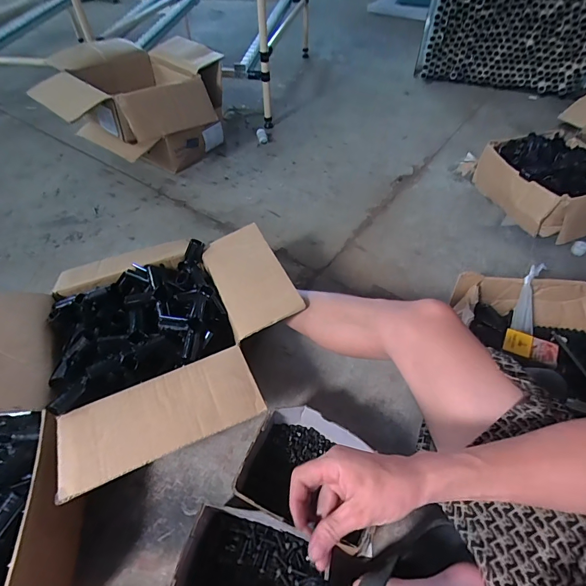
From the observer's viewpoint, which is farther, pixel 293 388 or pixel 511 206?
pixel 511 206

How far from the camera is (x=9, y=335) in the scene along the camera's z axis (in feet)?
2.055

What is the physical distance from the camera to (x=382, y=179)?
123.6cm

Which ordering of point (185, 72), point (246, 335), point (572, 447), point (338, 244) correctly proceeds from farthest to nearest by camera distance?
1. point (185, 72)
2. point (338, 244)
3. point (246, 335)
4. point (572, 447)

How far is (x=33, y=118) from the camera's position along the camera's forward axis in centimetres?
145.8

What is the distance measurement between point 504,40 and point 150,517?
2.309 metres

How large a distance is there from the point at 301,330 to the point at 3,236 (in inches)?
35.90

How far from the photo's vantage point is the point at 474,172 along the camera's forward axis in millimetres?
1228

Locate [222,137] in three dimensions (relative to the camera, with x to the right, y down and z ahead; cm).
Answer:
(-25.0, -55.4, 130.8)

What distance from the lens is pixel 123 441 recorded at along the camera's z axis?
541 millimetres

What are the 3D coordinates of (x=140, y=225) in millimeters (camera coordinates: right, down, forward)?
(-445, -197, 1072)

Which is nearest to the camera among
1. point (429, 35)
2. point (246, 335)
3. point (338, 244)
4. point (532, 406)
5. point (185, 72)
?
point (532, 406)

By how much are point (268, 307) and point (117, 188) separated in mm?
804

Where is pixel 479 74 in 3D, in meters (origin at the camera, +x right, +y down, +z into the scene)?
(0.910, -1.068, 1.796)

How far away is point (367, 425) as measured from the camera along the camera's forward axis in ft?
2.307

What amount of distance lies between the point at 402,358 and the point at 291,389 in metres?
0.272

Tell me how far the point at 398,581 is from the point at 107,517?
46.4cm

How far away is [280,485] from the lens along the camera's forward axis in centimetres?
62.2

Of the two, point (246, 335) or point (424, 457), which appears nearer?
point (424, 457)

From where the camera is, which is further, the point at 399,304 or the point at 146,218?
the point at 146,218

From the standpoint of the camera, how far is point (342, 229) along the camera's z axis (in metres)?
1.060

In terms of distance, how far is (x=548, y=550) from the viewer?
14.69 inches

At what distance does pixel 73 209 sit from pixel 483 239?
1221 mm
